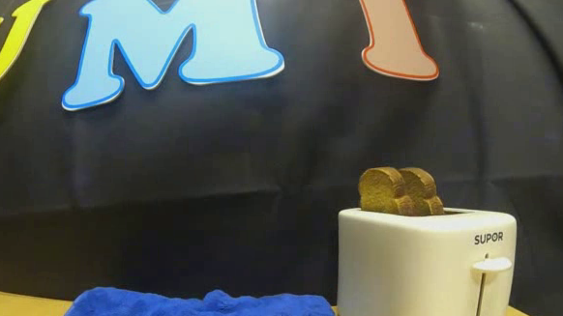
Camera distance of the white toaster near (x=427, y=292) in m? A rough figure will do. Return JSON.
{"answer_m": 0.20}

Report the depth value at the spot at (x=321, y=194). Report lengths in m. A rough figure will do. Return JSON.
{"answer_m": 0.45}

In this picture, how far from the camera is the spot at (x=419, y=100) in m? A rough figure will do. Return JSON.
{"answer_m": 0.49}

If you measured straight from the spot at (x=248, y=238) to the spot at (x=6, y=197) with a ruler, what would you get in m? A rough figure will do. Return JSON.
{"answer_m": 0.44}

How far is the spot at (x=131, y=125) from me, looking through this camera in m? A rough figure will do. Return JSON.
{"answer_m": 0.43}

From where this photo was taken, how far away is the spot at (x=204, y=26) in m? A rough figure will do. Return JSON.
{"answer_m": 0.47}

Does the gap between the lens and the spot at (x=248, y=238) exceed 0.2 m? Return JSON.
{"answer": true}

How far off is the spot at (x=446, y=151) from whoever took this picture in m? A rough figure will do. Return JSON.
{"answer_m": 0.48}

